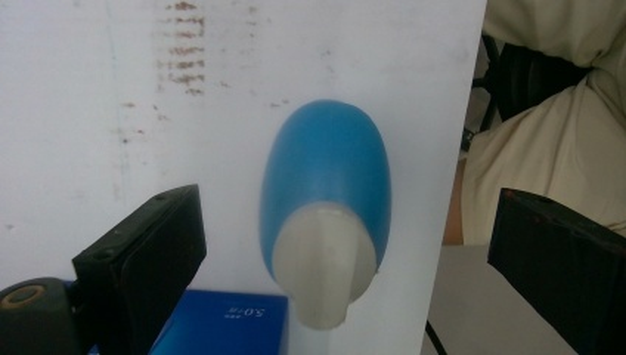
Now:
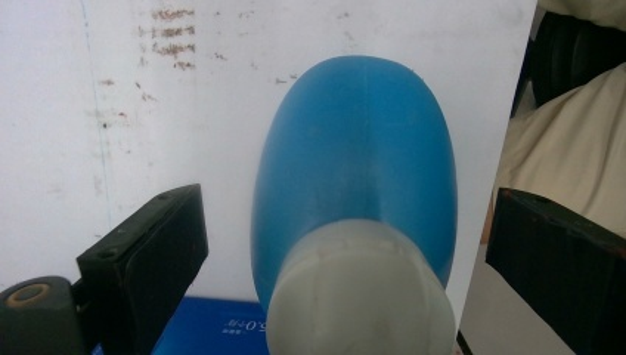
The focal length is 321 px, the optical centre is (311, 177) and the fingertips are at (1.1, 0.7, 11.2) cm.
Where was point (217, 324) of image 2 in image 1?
[220, 310]
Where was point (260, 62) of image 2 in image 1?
[258, 90]
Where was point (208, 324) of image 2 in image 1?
[212, 311]
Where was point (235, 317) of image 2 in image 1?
[235, 305]
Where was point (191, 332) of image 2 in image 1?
[197, 317]
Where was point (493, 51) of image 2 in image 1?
[448, 80]
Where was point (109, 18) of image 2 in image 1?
[133, 53]
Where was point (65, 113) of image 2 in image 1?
[91, 130]
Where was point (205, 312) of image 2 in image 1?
[209, 301]
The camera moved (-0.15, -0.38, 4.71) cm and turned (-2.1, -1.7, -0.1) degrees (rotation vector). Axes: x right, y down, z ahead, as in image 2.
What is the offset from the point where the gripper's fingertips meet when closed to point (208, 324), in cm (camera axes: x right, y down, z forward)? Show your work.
Same point in image 1: (212, 311)
Lens distortion: small
With the camera's turn undone = (212, 311) rotated by (2.1, 1.7, 0.1) degrees = (223, 296)
Disparity in y = 296 - 324 = -28 px
Pixels from centre = 296 - 177 = 119 px
Depth = (focal length * move down - pixels from centre * move ahead) / disparity = (321 * (-0.38) - 119 * 4.71) / (-28) = (-121.98 - 560.49) / (-28) = -682.47 / (-28) = 24.4 cm
Right of the camera = (x - centre x) * depth / focal length = (208 - 311) * 24.4 / 321 = -7.8 cm
Down from the camera = (y - centre y) * depth / focal length = (324 - 177) * 24.4 / 321 = 11.2 cm
Offset = (right, down, depth) - fingertips = (-7.8, 11.2, 24.4) - (1.1, 0.7, 11.2) = (-8.9, 10.5, 13.2) cm
Would the fingertips close on that exact spot? no
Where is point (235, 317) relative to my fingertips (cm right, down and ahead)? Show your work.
Same point in image 1: (235, 305)
Lens distortion: small
With the camera's turn undone = (235, 305) rotated by (2.1, 1.7, 0.1) degrees = (246, 291)
Disparity in y = 291 - 317 = -26 px
Pixels from centre = 291 - 177 = 114 px
Depth = (focal length * move down - pixels from centre * move ahead) / disparity = (321 * (-0.38) - 114 * 4.71) / (-26) = (-121.98 - 536.94) / (-26) = -658.92 / (-26) = 25.3 cm
Right of the camera = (x - centre x) * depth / focal length = (235 - 311) * 25.3 / 321 = -6.0 cm
Down from the camera = (y - centre y) * depth / focal length = (317 - 177) * 25.3 / 321 = 11.0 cm
Offset = (right, down, depth) - fingertips = (-6.0, 11.0, 25.3) - (1.1, 0.7, 11.2) = (-7.1, 10.3, 14.1) cm
Would the fingertips close on that exact spot? no
